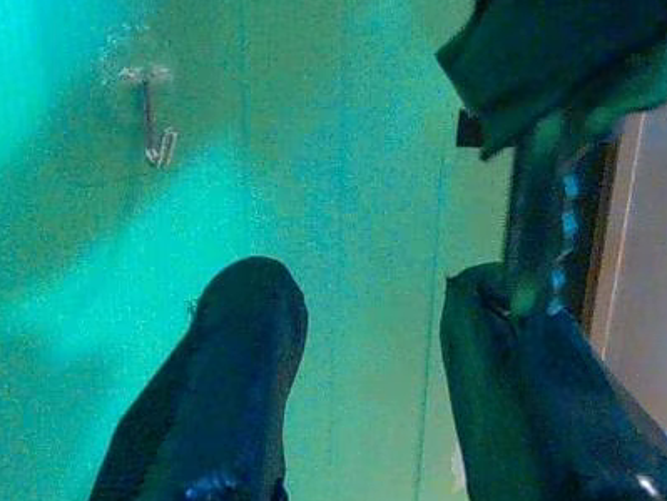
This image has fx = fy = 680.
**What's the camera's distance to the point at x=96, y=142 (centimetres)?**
About 18.7 centimetres.

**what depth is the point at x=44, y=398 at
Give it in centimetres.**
I'd say 19.3 centimetres.

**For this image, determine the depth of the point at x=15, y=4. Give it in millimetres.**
Roughly 162 millimetres.

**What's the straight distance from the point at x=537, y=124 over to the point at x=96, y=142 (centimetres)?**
The distance is about 14.8 centimetres.

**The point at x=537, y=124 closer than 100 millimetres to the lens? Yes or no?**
Yes

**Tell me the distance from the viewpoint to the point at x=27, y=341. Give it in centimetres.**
Depth: 18.5 centimetres.

